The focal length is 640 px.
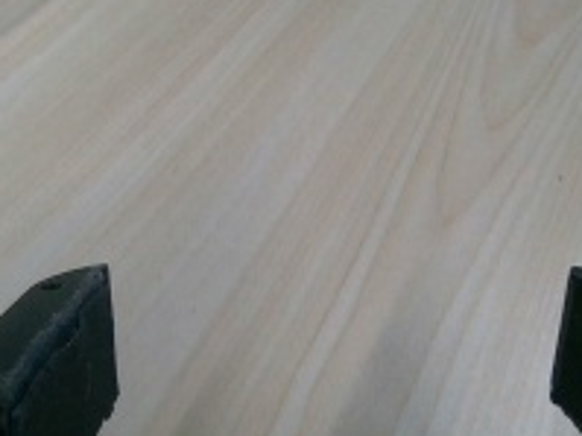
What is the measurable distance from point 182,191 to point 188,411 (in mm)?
56

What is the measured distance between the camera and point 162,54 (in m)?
0.18

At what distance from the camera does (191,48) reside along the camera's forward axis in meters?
0.19

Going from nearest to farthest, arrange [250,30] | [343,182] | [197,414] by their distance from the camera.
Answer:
[197,414] < [343,182] < [250,30]

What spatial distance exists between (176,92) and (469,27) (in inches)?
3.96

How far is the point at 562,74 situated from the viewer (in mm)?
208

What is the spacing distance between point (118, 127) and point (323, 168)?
0.06m

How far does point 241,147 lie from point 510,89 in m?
0.09

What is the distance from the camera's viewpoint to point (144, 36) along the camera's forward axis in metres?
0.19

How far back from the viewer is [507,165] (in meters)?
0.18

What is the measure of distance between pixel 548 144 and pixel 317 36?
0.08 m

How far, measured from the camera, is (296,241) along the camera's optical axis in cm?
15.6

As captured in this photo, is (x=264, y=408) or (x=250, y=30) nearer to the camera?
(x=264, y=408)

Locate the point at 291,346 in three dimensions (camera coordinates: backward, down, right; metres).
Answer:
(-0.140, 0.029, 0.000)

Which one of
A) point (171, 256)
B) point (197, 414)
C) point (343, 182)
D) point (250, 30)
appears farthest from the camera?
point (250, 30)

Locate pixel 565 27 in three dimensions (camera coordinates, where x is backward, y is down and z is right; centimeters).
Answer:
(-22.2, -6.4, 9.3)

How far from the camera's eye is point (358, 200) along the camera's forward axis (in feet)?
0.55

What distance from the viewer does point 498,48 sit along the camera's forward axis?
210 millimetres

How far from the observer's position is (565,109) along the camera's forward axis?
0.20 metres

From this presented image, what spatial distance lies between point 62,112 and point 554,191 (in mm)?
135

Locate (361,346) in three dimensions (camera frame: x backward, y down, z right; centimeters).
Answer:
(-14.2, 2.9, 1.6)

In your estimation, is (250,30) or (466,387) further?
(250,30)

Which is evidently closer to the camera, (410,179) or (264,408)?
(264,408)
